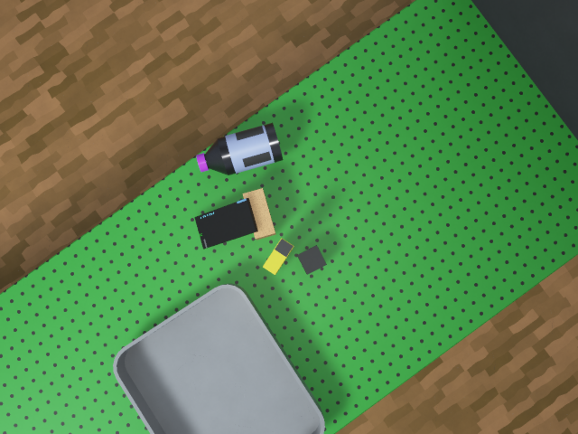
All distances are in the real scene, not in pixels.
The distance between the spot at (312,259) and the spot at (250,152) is 202 millimetres.
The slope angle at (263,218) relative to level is 0°.
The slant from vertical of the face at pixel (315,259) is 90°.
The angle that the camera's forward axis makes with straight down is 4°.
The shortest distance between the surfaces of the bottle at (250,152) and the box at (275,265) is 128 millimetres.
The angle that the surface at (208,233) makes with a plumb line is 58°.
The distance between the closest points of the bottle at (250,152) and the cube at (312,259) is 153 millimetres.
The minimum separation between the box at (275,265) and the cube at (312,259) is 12 millimetres.
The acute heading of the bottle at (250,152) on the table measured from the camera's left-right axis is 16°.
